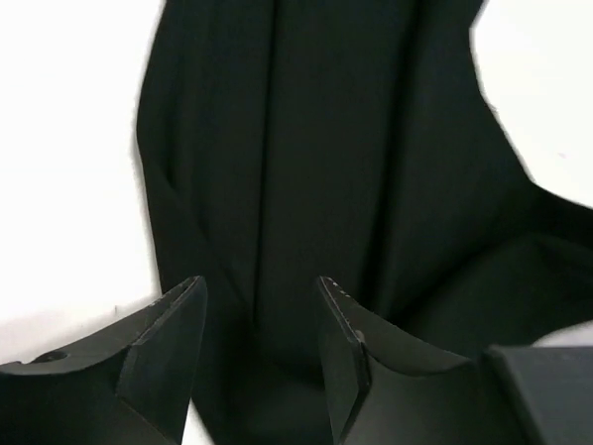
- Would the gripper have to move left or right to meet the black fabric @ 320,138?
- right
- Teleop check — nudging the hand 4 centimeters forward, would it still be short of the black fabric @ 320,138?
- yes
